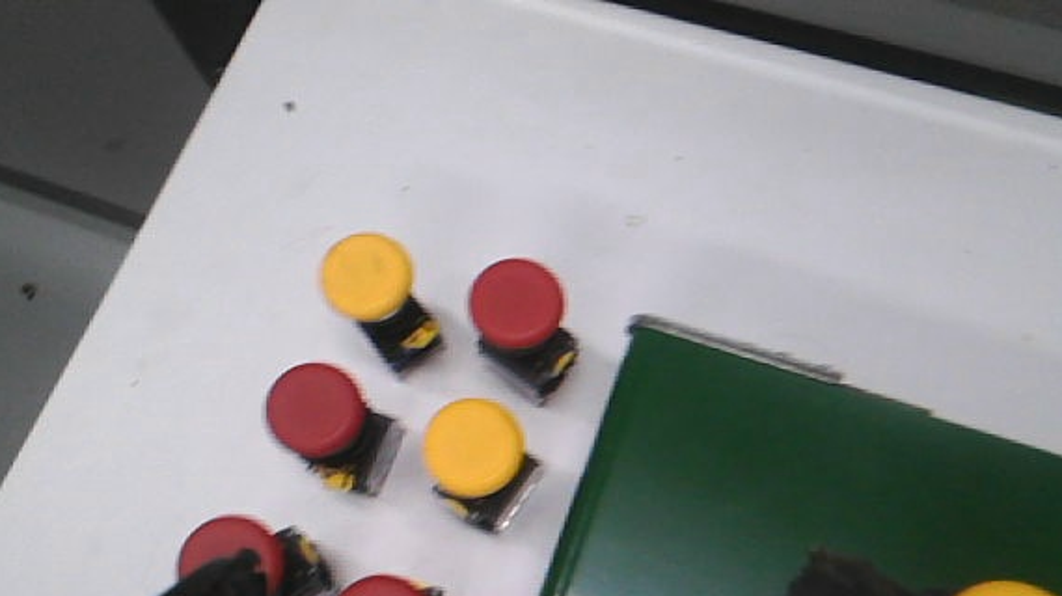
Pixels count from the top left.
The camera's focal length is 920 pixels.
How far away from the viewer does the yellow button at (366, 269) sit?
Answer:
36.2cm or so.
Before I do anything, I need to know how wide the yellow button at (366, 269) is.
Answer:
Probably around 3.5cm.
